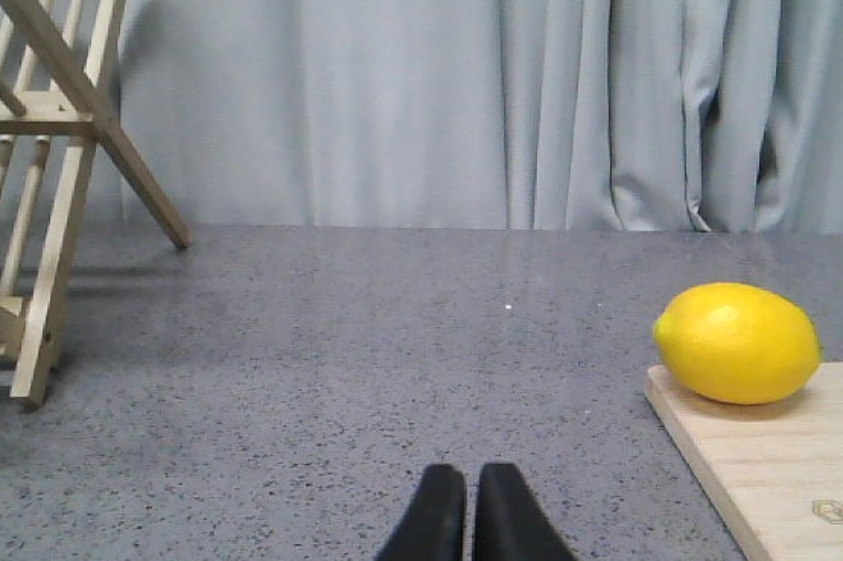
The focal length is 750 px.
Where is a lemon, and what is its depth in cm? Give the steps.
Location: (737, 342)
Edge pixels: (658, 343), (817, 343)
Span in the image = 817 - 658 = 159 px
Real span ≈ 8.0 cm
Distance = focal length · real span / span in the image = 750 · 8.0 / 159 = 37.7 cm
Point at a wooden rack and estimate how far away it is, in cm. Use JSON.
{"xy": [23, 326], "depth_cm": 42.2}
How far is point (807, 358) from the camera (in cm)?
38.6
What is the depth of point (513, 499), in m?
0.099
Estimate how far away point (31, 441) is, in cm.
39.3
